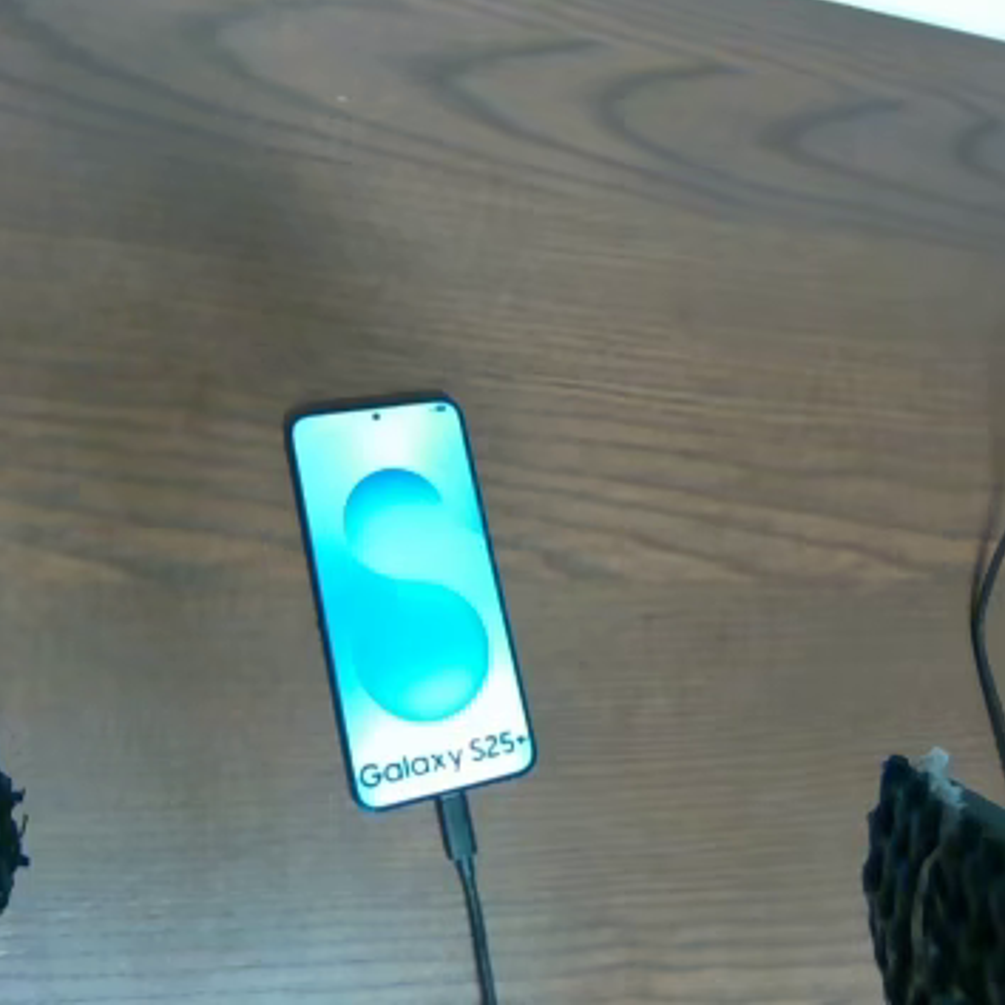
Let's figure out how wide the phone @ (432, 716) is. In cm, please. A rough figure will do. Answer: Approx. 8 centimetres
The phone @ (432, 716) — how long is it? In cm, please. A rough figure will do. Answer: Approx. 16 centimetres
Depth of the phone @ (432, 716) from the viewer? In cm, please. A rough figure will do. Answer: Approx. 36 centimetres
